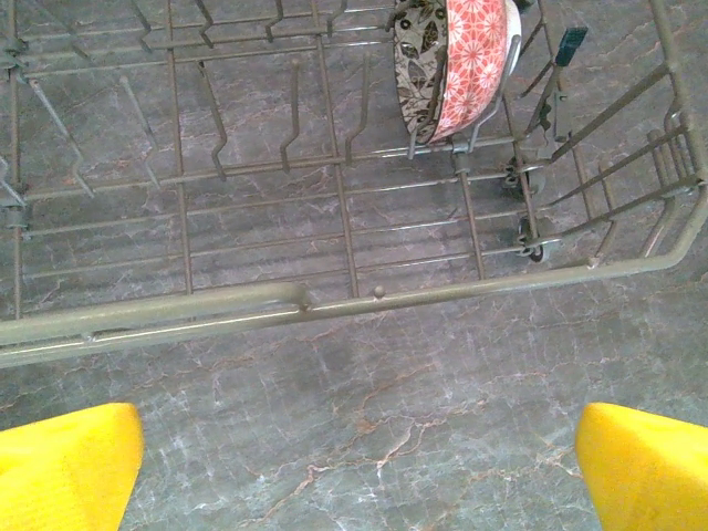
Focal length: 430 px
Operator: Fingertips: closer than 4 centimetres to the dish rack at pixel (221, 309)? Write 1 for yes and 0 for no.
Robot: 0
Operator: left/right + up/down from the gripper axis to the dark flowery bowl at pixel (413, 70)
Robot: 4.0 centimetres right and 6.1 centimetres up
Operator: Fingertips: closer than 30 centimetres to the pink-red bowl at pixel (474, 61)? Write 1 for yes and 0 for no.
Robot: 1
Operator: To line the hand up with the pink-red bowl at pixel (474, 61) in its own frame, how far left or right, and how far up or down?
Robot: 5.9 centimetres right and 6.8 centimetres up
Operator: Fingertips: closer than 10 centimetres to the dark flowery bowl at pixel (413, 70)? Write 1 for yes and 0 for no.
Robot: 0
